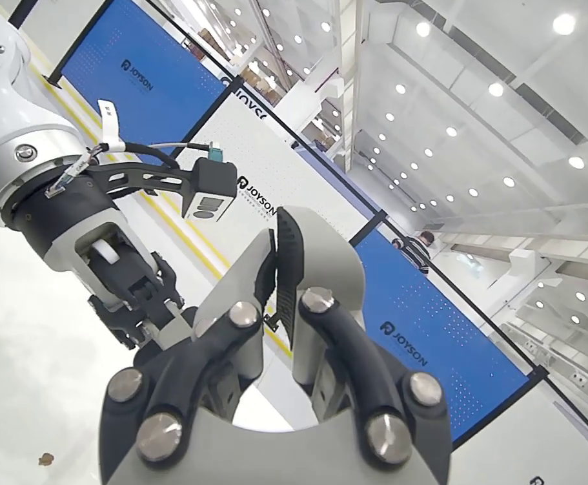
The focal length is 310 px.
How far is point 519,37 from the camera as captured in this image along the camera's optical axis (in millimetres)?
2449

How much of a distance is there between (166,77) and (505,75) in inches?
125.54

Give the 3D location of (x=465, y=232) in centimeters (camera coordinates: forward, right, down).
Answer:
(547.6, 294.8, -17.3)

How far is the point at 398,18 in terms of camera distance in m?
3.188

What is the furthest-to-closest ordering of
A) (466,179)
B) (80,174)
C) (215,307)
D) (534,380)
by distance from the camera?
(466,179) > (534,380) > (80,174) > (215,307)

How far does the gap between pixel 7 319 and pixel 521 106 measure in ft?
13.199

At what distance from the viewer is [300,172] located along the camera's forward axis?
153.5 centimetres

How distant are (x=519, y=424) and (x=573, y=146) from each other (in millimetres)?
2931

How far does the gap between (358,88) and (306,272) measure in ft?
17.428

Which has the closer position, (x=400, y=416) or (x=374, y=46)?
(x=400, y=416)

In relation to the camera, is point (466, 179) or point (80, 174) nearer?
point (80, 174)

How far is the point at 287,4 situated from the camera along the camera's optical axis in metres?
4.028

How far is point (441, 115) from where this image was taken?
4.023 meters

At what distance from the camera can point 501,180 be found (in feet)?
13.807

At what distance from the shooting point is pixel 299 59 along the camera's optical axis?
4.998 meters

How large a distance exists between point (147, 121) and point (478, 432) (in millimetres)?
2178

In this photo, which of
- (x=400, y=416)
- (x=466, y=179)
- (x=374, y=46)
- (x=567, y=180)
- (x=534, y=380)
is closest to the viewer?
(x=400, y=416)

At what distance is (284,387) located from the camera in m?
1.722

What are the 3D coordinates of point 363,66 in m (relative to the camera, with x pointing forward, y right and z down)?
(4.280, 1.004, -2.542)

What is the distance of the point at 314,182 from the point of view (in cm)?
152.1

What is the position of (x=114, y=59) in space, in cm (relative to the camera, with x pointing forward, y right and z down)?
(155.5, -97.3, -97.9)

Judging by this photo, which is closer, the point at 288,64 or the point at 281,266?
the point at 281,266

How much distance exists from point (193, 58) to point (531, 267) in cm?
470.3
